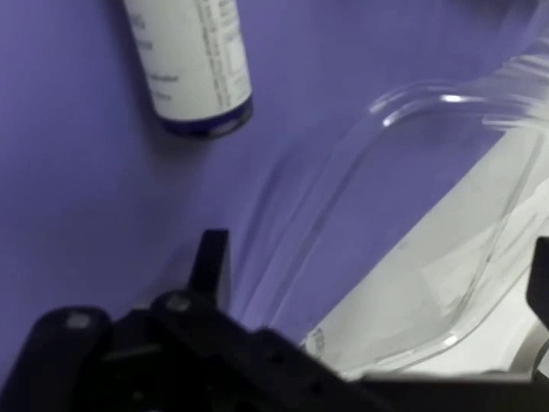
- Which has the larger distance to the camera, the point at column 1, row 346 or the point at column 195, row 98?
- The point at column 1, row 346.
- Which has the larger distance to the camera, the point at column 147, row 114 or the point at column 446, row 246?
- The point at column 446, row 246.
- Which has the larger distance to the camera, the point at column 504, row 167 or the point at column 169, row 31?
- The point at column 504, row 167.
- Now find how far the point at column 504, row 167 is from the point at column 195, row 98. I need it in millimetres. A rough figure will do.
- 199 millimeters.
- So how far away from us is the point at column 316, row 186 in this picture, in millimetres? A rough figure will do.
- 199 millimeters.
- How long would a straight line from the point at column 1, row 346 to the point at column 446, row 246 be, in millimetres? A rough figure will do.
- 200 millimeters.
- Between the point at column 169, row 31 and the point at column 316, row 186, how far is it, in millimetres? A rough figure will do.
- 94 millimeters.
